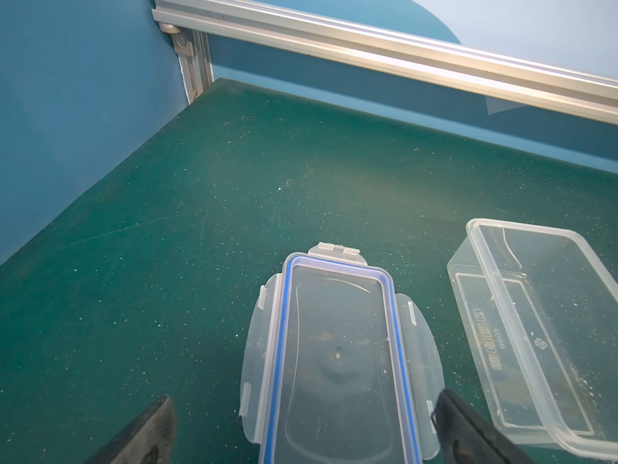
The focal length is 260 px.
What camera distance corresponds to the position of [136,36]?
0.306 m

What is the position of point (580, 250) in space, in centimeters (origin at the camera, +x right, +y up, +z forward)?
(20.9, -1.4, 20.5)

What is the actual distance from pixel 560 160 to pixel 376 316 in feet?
1.245

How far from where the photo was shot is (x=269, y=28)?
1.048 feet

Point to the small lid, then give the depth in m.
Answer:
(333, 353), 0.163 m

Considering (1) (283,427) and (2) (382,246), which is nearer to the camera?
(1) (283,427)

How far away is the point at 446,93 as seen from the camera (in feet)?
1.127

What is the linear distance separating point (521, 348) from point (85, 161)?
0.385 meters

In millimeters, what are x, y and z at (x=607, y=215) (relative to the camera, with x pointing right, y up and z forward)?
(343, 17, 309)

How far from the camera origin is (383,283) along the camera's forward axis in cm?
20.3

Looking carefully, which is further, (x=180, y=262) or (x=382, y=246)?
(x=382, y=246)

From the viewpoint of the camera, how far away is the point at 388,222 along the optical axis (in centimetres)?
25.1

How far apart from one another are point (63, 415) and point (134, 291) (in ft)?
0.234

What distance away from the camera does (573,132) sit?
1.133ft

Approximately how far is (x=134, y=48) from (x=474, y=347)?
1.417 ft

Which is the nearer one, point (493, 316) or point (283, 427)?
point (283, 427)

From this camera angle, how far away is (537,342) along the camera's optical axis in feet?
0.626

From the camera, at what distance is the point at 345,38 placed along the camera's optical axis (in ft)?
1.029
